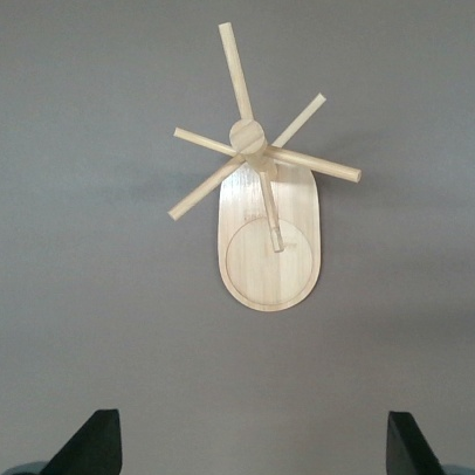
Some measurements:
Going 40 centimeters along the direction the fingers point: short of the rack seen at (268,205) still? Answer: nope
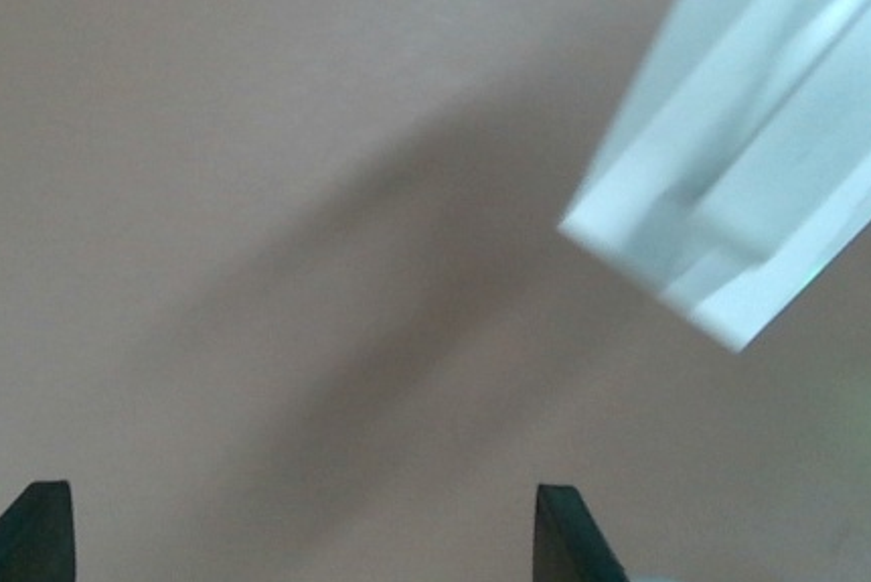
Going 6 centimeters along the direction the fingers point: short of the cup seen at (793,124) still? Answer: yep
